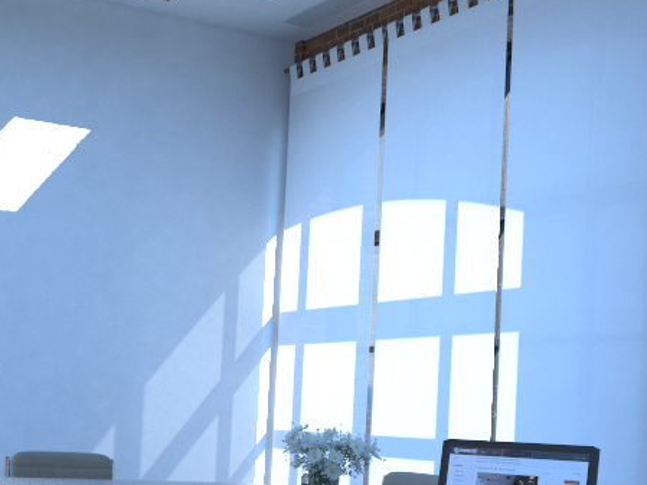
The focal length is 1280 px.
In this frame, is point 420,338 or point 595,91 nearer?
point 595,91

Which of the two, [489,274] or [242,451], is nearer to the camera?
[489,274]

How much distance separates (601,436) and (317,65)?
3953 millimetres

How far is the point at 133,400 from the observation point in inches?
349

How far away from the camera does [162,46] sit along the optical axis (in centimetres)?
927

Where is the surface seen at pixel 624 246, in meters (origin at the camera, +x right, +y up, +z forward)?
(1.52, -0.03, 6.52)

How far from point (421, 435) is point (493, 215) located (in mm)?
1424

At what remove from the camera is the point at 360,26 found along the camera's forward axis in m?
9.14

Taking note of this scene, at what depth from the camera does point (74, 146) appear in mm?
8834

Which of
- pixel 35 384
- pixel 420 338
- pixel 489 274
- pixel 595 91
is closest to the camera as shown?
pixel 595 91

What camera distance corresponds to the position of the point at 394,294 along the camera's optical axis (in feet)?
26.9

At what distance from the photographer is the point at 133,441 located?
8.83 meters

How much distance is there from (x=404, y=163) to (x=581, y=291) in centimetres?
191

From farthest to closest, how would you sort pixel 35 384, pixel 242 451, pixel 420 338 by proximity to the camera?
pixel 242 451 → pixel 35 384 → pixel 420 338

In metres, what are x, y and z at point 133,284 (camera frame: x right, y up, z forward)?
(-1.34, -0.29, 8.96)

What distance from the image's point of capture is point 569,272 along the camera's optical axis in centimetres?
684

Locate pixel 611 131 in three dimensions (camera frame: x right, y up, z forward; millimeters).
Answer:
(1481, 563, 6713)

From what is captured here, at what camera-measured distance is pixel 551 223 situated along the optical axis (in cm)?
702

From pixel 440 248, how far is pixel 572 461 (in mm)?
4975

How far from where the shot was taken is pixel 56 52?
8839 mm

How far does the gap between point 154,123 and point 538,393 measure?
3.67m

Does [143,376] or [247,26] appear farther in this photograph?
[247,26]

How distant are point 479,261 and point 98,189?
287 cm
